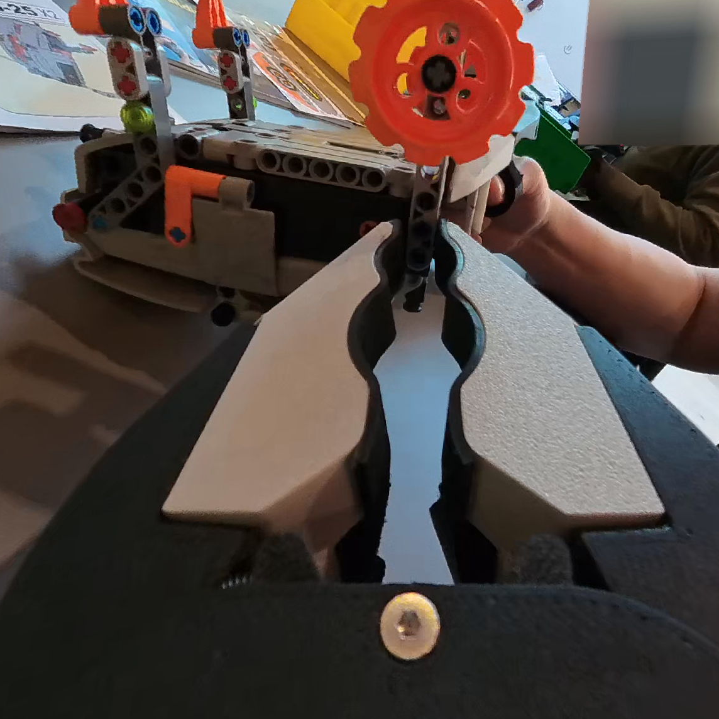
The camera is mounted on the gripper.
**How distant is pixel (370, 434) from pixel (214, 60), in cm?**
37 cm

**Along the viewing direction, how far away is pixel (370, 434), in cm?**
8 cm

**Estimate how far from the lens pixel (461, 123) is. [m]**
0.10 m

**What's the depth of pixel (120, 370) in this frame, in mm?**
169 mm

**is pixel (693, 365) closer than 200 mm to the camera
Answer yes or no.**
no

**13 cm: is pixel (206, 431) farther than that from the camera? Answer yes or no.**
no

